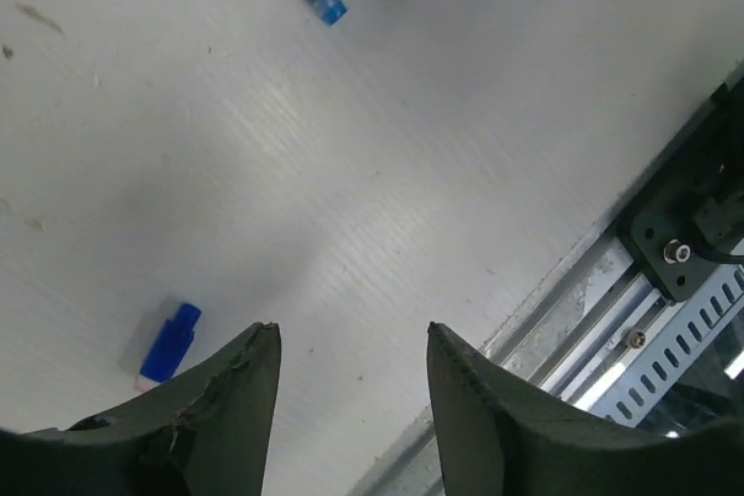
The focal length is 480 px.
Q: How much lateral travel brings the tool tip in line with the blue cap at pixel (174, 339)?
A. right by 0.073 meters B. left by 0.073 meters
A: B. left by 0.073 meters
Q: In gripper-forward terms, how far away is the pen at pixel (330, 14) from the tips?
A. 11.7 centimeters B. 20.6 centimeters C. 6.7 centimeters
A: A. 11.7 centimeters
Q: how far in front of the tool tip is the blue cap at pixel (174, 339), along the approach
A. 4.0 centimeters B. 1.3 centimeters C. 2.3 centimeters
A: C. 2.3 centimeters
